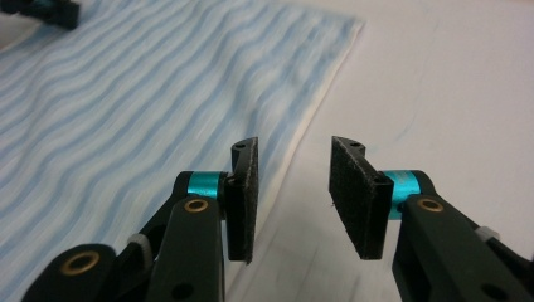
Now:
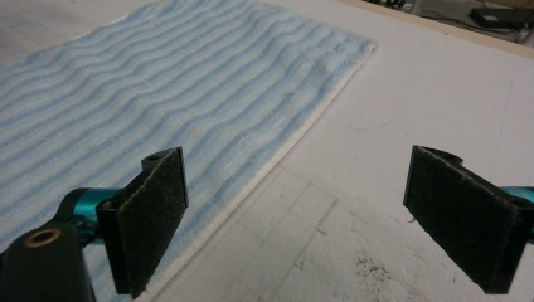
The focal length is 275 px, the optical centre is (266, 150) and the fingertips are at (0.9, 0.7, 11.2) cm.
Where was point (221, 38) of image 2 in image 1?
[160, 43]
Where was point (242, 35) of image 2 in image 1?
[187, 36]
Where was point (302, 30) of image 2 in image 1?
[265, 17]
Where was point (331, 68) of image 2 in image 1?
[306, 72]
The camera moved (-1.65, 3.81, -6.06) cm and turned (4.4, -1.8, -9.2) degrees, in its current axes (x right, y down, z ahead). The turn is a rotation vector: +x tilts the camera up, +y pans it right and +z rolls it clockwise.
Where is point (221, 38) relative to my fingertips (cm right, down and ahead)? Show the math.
Same point in image 1: (160, 43)
Lens distortion: small
Without the rotation = (160, 43) rotated by (-4.4, 1.8, 9.2) degrees = (189, 53)
Shift in x = 189 − 221 = -32 px
Pixels from centre = 189 − 266 = -77 px
Depth = (focal length × move right − pixels from centre × move ahead) ÷ shift = (275 × (-1.65) − (-77) × (-6.06)) ÷ (-32) = (-453.75 − 466.62) ÷ (-32) = -920.37 ÷ (-32) = 28.8 cm
Right of the camera = (x − centre x) × depth ÷ focal length = (221 − 266) × 28.8 ÷ 275 = -4.7 cm
Down from the camera = (y − centre y) × depth ÷ focal length = (38 − 150) × 28.8 ÷ 275 = -11.7 cm
From the fingertips = (right, down, depth) − fingertips = (-4.7, -11.7, 28.8) − (0.9, 0.7, 11.2) = (-5.6, -12.4, 17.6) cm
Would closing now pinch that exact spot? no
